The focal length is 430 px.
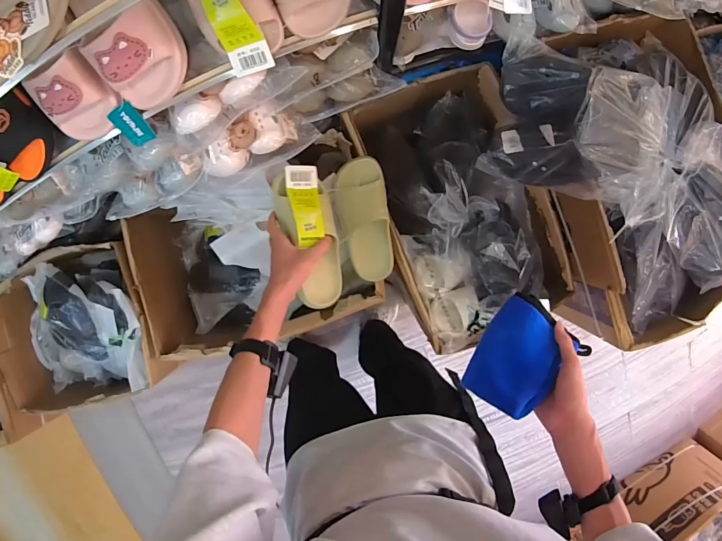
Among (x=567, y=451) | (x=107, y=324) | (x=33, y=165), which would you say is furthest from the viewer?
(x=107, y=324)

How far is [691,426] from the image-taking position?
5.223ft

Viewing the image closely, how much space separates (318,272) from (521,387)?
39.9 cm

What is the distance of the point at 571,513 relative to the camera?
0.409 metres

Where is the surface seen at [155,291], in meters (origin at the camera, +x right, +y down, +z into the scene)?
(-0.513, 0.052, 0.981)

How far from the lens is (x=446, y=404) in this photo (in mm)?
699

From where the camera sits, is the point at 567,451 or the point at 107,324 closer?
the point at 567,451

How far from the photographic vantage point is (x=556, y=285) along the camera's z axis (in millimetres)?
924

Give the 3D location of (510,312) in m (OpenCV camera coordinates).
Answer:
(0.196, 0.055, 0.534)

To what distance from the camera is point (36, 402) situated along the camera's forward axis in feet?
3.415

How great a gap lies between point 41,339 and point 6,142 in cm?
94.4

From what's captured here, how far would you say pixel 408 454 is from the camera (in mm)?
509

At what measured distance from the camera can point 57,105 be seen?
1.433 ft

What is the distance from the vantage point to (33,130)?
47.0cm

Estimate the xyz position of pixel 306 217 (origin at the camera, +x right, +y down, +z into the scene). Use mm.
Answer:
(-89, -88, 697)

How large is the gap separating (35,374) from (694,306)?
1896 mm

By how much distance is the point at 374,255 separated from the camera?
836mm

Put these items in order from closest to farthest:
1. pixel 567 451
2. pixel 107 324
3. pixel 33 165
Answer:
pixel 567 451 < pixel 33 165 < pixel 107 324

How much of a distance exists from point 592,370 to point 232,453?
1.646 m

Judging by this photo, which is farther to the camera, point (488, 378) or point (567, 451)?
point (488, 378)

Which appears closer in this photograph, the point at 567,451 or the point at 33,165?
the point at 567,451

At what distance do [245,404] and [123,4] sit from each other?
451 mm

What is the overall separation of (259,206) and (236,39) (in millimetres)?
377
